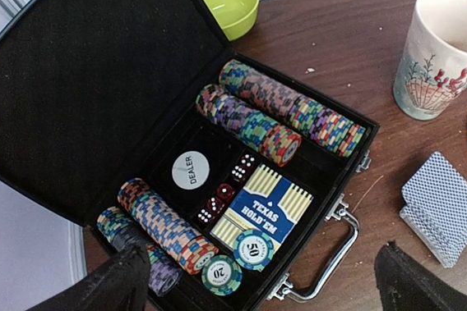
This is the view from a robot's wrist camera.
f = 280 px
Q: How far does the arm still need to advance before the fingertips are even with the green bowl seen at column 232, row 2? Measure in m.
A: 0.396 metres
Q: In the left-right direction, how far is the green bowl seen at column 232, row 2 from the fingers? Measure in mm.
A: 51 millimetres left
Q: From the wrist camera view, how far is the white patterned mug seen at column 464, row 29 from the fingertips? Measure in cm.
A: 30.0 centimetres
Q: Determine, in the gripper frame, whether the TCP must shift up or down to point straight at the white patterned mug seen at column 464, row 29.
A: up
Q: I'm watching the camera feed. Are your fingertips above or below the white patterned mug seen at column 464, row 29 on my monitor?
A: below
